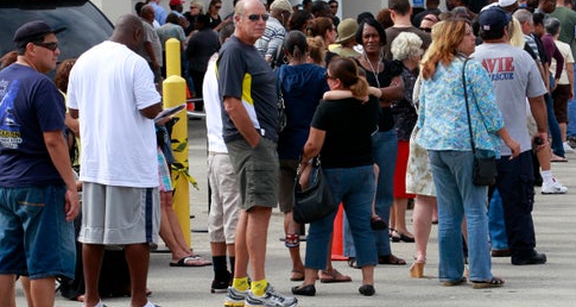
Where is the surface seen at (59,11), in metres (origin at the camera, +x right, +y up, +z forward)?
(-1.92, 1.20, 24.59)

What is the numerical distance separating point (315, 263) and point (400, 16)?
264 inches

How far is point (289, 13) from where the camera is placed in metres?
30.9

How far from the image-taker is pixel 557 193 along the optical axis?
3086 cm

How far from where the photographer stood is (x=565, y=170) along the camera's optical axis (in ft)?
114

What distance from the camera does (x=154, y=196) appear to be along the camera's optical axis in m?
18.1

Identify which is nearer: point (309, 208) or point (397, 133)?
point (309, 208)

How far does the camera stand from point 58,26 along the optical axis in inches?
959

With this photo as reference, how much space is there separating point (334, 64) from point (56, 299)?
2.68 m

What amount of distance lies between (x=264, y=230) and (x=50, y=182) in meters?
3.08

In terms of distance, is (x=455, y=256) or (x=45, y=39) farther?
(x=455, y=256)

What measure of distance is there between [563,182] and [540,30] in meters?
1.79

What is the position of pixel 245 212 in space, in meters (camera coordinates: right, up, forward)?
(-0.28, -0.38, 18.94)

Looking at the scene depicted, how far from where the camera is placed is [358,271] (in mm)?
22158

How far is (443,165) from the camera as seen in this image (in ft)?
66.7

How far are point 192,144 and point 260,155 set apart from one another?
76.9 feet

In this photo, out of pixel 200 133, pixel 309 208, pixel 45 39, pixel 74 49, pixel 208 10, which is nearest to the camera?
pixel 45 39

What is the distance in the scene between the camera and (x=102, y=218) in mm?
17713

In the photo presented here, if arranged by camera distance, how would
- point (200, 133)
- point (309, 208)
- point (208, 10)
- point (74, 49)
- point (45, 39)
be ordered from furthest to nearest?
point (208, 10)
point (200, 133)
point (74, 49)
point (309, 208)
point (45, 39)

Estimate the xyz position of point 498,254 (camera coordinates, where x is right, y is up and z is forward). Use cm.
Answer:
(168, -80, 2341)

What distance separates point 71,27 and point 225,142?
227 inches

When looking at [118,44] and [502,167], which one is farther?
[502,167]

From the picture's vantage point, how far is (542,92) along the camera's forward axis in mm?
21963
